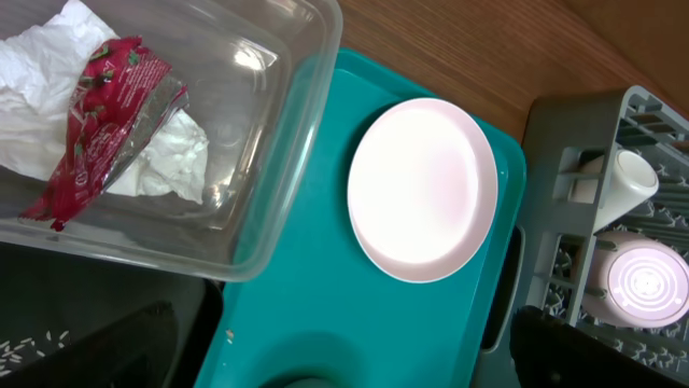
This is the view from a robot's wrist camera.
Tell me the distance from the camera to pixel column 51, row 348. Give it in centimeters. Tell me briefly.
Approximately 25.5 centimetres.
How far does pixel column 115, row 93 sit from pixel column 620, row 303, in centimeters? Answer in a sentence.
It comes to 52.0 centimetres.
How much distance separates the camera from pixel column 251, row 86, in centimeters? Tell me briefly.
About 29.8 centimetres.
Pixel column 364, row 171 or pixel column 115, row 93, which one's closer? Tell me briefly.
Looks like pixel column 115, row 93.
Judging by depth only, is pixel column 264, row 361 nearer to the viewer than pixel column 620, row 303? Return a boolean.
true
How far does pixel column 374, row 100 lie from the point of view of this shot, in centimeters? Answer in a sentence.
I'd estimate 34.7 centimetres.
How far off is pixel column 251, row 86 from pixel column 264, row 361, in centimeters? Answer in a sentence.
I get 24.7 centimetres.
